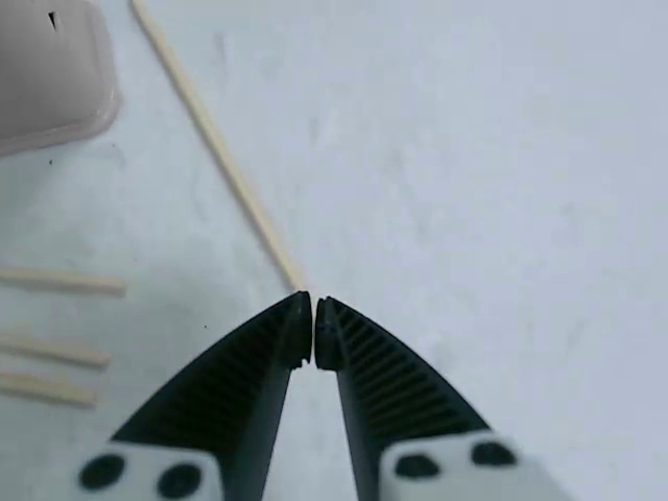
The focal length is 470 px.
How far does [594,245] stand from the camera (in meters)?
0.209

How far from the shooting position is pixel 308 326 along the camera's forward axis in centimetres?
13.1

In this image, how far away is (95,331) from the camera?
0.662 feet

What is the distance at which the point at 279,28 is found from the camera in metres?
0.228

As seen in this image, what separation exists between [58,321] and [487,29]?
23.5 cm

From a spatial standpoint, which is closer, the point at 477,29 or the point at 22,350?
the point at 22,350

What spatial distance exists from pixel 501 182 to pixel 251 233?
0.115 m

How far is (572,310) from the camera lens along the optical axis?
0.204 meters

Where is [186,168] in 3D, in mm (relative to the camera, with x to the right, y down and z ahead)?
(-64, -34, 215)

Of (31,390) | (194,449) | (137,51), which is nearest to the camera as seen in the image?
(194,449)

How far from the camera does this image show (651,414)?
0.641 ft

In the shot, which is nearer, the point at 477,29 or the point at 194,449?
the point at 194,449

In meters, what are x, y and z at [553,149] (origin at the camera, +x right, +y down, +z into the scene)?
(0.103, -0.043, 0.217)

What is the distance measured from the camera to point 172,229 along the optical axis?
0.210 metres

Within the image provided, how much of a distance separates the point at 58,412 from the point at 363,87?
193mm

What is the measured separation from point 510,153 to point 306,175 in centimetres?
9.4

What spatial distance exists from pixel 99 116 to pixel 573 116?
21.5 centimetres

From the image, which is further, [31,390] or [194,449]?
[31,390]

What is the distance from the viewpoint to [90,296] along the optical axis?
204 millimetres

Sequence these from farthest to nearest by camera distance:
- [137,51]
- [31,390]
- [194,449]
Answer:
[137,51] > [31,390] > [194,449]

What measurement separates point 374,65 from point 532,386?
0.522ft

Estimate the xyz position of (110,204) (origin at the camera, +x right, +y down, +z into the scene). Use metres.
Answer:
(-0.097, -0.018, 0.212)

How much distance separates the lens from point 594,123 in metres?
0.219
